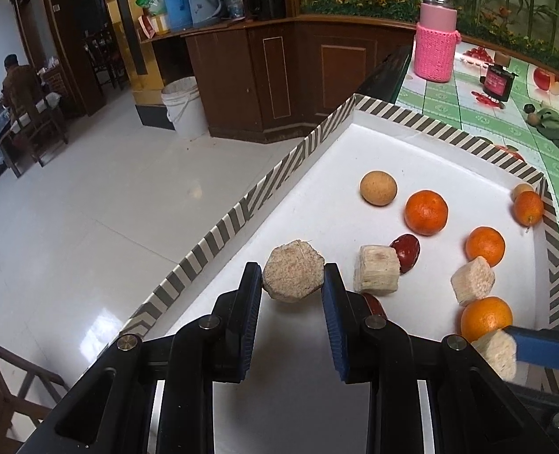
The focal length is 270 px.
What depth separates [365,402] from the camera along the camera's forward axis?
118mm

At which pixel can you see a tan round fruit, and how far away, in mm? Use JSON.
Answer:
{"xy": [378, 188], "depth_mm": 184}

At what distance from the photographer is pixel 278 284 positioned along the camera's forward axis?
0.367 ft

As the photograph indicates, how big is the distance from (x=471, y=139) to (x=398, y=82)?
22.4 cm

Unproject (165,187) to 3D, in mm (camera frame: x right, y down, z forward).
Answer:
(-655, -216, 1452)

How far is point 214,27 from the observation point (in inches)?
42.54

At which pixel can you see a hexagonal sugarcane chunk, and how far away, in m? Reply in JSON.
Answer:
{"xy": [292, 277], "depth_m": 0.112}

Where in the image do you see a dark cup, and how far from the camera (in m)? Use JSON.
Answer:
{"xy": [498, 80], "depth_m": 0.316}

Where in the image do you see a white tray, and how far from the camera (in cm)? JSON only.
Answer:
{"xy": [448, 135], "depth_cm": 21.6}

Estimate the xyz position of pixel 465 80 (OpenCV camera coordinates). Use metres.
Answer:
(0.376, -0.291, 0.396)

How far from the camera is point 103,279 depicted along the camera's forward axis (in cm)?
109.1

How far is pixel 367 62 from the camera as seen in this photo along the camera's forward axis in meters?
1.11

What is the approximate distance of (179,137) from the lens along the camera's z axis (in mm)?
1784

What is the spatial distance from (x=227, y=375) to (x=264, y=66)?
146.2 centimetres

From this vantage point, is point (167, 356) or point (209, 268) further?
point (209, 268)

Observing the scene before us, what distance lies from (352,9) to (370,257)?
52.93 inches

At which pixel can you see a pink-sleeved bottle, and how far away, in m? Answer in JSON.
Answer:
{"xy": [437, 38], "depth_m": 0.316}

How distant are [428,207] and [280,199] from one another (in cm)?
10.6

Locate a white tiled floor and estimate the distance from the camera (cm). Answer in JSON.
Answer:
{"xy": [72, 219], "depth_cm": 138.6}

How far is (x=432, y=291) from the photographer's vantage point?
0.501 feet

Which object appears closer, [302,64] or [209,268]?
[209,268]

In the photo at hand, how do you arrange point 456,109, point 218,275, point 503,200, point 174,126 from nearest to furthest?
point 218,275 < point 503,200 < point 456,109 < point 174,126

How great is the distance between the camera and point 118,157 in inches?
69.03
